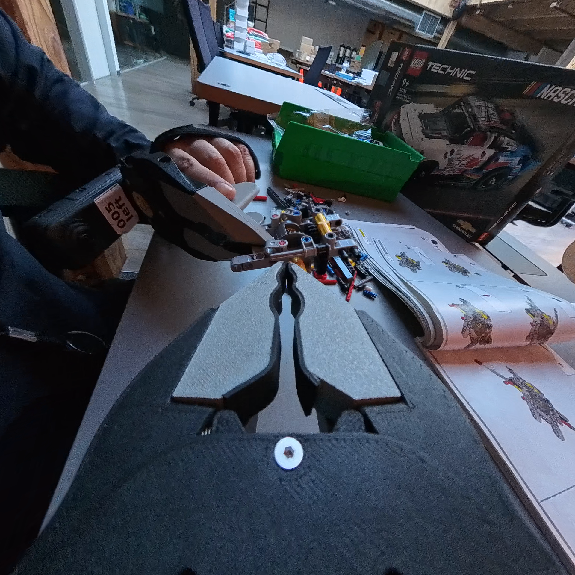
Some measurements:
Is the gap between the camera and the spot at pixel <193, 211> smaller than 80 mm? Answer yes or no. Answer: No
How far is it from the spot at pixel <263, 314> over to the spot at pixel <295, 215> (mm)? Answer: Approximately 111 mm
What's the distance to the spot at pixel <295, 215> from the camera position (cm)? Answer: Approximately 18.2 cm
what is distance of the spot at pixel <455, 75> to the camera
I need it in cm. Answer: Approximately 47.8 cm
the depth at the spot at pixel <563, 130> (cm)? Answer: Approximately 36.4 cm
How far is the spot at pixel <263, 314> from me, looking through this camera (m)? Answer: Approximately 0.094 m
